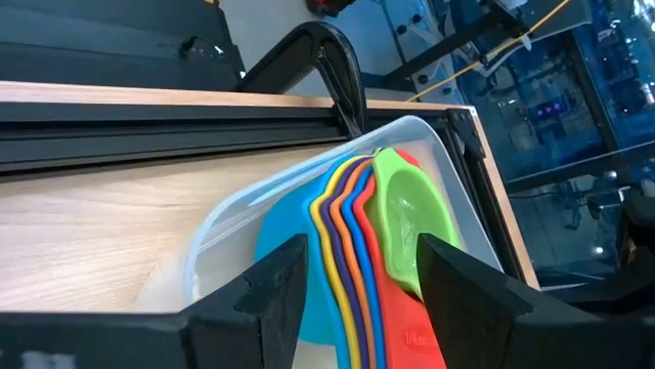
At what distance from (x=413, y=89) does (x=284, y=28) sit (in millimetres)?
1144

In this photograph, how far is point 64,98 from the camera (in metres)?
0.117

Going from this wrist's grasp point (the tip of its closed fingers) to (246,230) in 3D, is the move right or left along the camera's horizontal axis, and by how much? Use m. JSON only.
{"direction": "left", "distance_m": 0.052}

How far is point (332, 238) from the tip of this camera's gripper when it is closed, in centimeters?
1.0

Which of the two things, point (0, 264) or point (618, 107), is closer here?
point (0, 264)

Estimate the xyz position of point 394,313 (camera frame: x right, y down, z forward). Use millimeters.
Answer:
(23, 44, 117)

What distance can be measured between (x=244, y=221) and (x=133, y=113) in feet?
0.220

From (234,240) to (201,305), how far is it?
0.328 ft

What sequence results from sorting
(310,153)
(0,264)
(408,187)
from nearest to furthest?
(0,264), (408,187), (310,153)

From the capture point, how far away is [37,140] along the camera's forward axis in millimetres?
106

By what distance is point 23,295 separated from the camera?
10.3 centimetres

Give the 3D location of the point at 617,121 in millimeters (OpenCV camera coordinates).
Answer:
(2074, -483, 2369)

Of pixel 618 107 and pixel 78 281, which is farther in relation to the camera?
pixel 618 107

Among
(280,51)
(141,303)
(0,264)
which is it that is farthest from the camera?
(280,51)

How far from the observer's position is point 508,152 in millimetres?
2802

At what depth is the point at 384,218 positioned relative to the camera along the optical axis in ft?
0.401

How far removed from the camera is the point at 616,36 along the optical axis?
7.562 feet

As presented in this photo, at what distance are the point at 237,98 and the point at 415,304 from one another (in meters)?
0.131

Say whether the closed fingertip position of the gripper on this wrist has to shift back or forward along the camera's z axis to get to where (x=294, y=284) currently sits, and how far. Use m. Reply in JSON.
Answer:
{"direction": "back", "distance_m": 0.027}

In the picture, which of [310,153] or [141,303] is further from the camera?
[310,153]

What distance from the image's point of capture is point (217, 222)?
6.07 inches

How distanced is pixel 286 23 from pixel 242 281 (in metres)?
1.655

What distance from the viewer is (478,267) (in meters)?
0.079

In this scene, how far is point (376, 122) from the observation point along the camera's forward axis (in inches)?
10.28

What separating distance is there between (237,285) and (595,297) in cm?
21.1

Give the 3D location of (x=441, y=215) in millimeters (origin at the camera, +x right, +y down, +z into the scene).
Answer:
(51, 12, 151)

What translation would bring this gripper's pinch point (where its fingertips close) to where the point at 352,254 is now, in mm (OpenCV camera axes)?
(-3, 3, 3)
